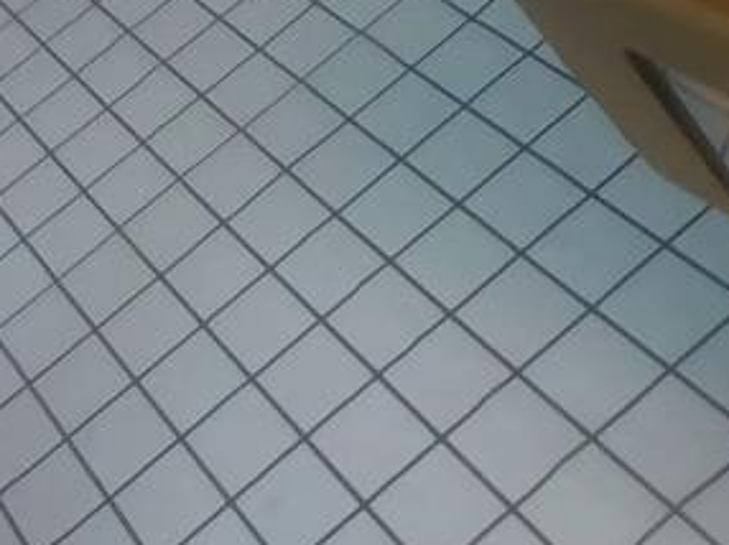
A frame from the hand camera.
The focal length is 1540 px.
Q1. I want to know how far pixel (398, 294) is from the camera.
A1. 67.3 centimetres

Q2. Estimate the camera's range to pixel (309, 271).
A2. 70.9 centimetres

Q3. closer to camera: pixel (296, 533) or pixel (251, 3)?
A3. pixel (296, 533)

Q4. What depth does the camera see pixel (93, 250) at?
A4. 79.0 centimetres

Q5. Pixel (508, 482) is how far from the camera?
A5. 58.3 centimetres

Q6. Where along the depth axis is pixel (309, 34), counting from the camera?
A6. 83.2 centimetres

